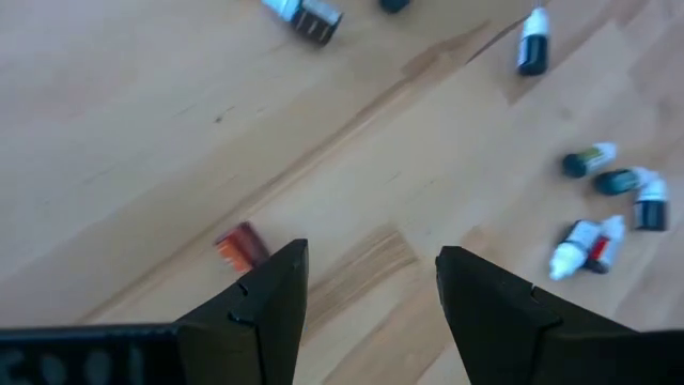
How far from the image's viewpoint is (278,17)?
0.193 meters

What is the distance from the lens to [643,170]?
0.880 ft

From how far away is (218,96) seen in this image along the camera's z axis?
17.8 centimetres

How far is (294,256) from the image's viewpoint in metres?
0.091

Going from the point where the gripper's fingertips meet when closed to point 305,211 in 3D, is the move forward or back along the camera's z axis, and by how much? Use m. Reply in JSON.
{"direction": "forward", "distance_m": 0.079}

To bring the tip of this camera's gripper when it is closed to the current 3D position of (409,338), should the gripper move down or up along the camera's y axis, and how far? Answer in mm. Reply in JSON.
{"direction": "down", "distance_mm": 65}

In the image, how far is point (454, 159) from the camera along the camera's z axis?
0.225 m

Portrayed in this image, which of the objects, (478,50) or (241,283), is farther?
(478,50)

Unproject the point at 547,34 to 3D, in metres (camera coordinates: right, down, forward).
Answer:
(0.144, -0.115, 0.244)

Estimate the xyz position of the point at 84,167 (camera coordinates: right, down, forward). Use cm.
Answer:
(-11.8, -1.3, 15.6)

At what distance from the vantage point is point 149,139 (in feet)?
0.543

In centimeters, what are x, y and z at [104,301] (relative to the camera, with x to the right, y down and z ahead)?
(-10.8, 4.7, 15.4)

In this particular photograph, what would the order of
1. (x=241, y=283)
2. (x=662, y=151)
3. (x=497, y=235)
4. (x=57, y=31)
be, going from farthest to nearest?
(x=662, y=151) > (x=497, y=235) > (x=57, y=31) > (x=241, y=283)

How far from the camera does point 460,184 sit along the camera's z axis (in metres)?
0.225

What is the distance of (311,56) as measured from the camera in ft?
0.647

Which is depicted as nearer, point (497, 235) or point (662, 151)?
point (497, 235)

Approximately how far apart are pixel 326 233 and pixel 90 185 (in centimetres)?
11.4

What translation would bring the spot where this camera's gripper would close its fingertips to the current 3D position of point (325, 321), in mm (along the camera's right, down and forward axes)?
(-21, 49, 77)

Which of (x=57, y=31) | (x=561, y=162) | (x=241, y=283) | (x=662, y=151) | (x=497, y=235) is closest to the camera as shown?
(x=241, y=283)

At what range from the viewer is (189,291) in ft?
0.544

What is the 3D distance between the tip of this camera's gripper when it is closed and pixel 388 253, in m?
0.096

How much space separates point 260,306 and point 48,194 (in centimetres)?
14.5

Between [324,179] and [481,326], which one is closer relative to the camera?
[481,326]

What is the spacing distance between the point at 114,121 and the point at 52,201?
0.044 metres

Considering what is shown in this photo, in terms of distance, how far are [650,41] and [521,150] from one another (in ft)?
0.648

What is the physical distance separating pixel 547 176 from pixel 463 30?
12.2 cm

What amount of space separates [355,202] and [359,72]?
0.078 m
